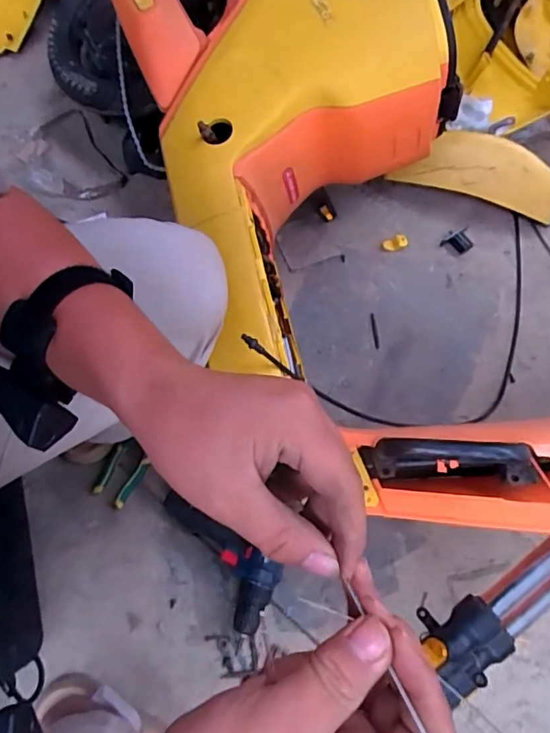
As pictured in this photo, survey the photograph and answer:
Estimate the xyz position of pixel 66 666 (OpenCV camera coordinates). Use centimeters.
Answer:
(-30.2, 43.3, 76.4)

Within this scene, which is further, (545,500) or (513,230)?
(513,230)

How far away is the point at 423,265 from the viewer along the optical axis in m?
1.005

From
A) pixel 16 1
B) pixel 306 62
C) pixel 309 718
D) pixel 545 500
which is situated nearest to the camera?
pixel 309 718

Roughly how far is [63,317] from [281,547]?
0.179 meters

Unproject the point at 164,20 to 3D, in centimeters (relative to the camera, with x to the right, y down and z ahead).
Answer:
(-17.2, -53.6, 78.3)

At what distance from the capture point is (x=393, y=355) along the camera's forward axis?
0.942 m

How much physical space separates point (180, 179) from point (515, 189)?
62.2 cm

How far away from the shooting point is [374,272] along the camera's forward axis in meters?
0.991

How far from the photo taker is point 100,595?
0.801 metres

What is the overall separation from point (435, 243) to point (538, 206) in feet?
0.611

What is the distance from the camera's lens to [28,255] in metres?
0.346

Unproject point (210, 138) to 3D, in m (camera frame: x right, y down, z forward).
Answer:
(-0.090, -0.319, 0.717)

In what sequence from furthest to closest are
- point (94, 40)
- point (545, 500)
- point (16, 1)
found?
point (16, 1), point (94, 40), point (545, 500)

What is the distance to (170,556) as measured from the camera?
816mm

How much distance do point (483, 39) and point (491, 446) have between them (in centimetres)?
103.1

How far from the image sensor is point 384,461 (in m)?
0.578

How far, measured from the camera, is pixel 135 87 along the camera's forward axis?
0.889 meters

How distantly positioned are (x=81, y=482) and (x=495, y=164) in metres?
0.893

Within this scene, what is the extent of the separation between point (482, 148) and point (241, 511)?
90.8 cm

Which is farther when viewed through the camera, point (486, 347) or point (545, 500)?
point (486, 347)

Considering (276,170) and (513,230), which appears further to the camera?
(513,230)

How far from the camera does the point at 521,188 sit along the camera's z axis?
963 millimetres
